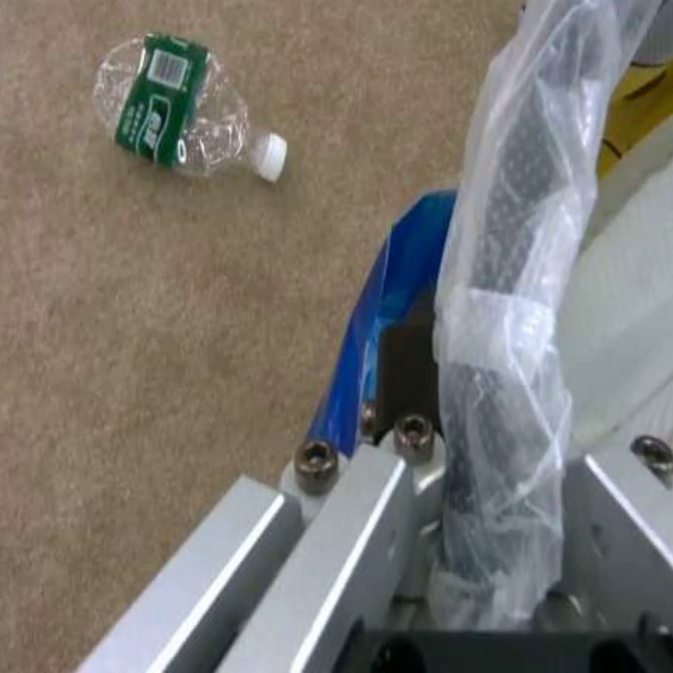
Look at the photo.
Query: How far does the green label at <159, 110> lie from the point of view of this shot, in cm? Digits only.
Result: 40.1
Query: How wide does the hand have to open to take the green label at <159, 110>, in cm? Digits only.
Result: 5.6
